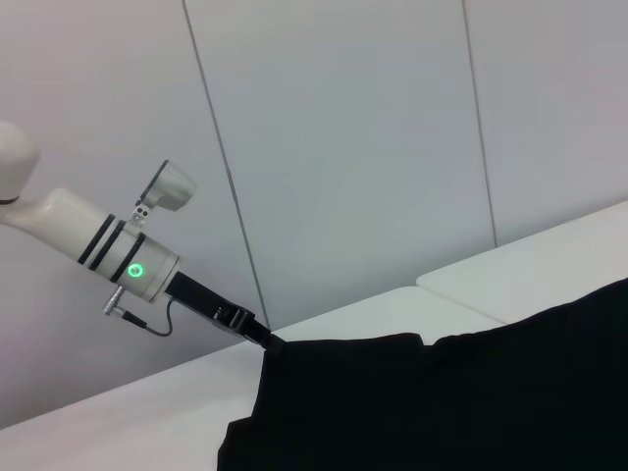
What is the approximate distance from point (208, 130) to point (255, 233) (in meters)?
0.157

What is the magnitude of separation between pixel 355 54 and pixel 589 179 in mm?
456

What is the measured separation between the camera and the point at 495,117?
2.988 feet

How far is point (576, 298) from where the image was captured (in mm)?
694

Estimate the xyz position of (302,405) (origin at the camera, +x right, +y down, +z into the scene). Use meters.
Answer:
(-0.017, 0.168, 0.592)

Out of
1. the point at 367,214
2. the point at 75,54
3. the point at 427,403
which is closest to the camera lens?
the point at 427,403

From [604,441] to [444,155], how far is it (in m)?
0.535

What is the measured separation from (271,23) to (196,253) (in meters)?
0.326

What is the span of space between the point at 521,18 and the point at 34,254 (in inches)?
29.49

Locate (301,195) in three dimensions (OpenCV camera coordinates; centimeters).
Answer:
(-2.6, -5.9, 85.5)

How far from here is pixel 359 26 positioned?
81.6 cm

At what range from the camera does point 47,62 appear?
71.9cm

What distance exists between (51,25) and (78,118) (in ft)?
0.362

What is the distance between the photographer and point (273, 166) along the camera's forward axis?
2.729 feet

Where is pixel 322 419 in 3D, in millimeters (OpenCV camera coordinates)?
(2, 171, 559)

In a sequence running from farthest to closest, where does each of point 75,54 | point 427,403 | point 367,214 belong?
point 367,214 → point 75,54 → point 427,403

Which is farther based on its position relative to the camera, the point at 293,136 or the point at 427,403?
the point at 293,136

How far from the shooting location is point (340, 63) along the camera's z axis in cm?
82.2

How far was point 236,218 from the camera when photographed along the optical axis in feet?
2.744

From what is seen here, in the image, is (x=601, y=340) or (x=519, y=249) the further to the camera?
(x=519, y=249)

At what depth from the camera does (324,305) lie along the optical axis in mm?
909

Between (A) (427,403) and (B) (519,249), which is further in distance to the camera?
(B) (519,249)

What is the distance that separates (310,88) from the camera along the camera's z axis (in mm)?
820
